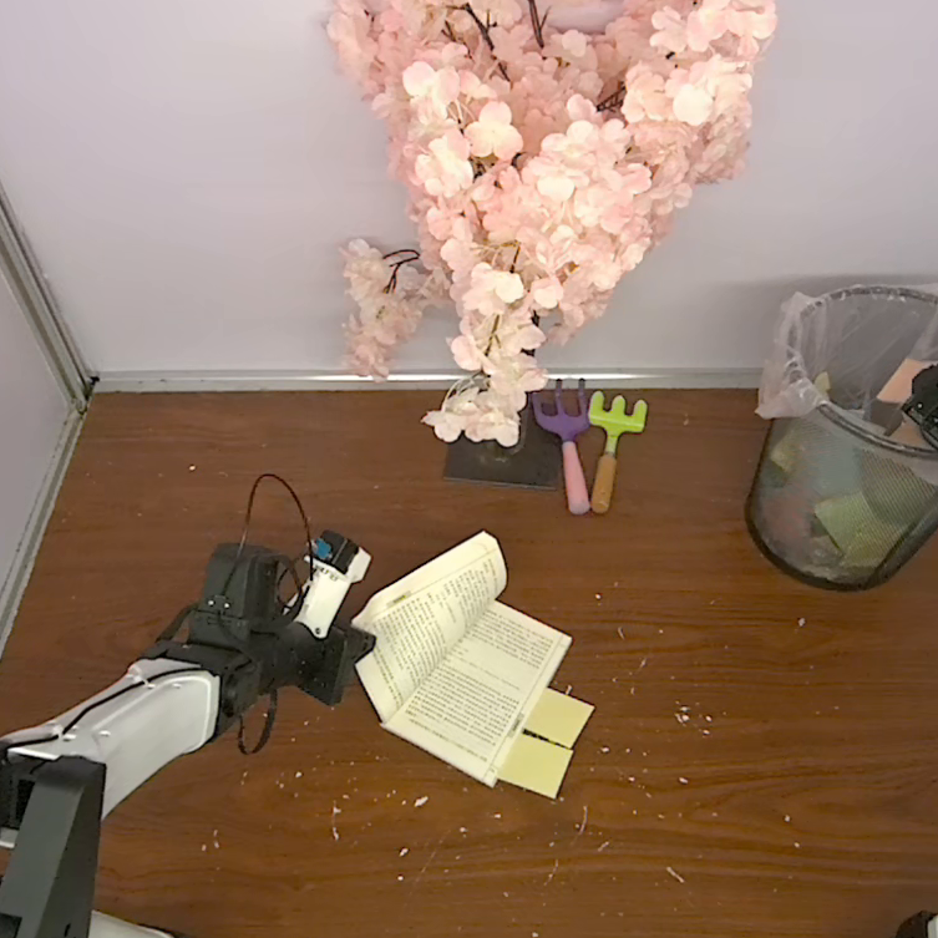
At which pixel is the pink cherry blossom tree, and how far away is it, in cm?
(521, 150), 67.4 cm
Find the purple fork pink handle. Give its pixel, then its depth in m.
(563, 422), 1.184 m
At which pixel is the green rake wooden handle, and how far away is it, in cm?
(614, 419), 119.6 cm
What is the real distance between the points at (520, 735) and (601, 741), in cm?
8.2
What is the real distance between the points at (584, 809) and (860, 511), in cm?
41.2
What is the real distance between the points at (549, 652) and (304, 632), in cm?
28.7
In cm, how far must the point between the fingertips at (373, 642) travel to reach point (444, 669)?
8.8
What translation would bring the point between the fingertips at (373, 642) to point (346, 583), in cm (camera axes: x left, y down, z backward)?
1.7, -7.0, 7.8
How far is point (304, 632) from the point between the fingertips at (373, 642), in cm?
11.6
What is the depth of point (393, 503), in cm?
110.6
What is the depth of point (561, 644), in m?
0.974
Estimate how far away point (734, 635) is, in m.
0.995
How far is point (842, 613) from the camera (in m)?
1.006
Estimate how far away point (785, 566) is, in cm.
102.6
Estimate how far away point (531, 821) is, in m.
0.862
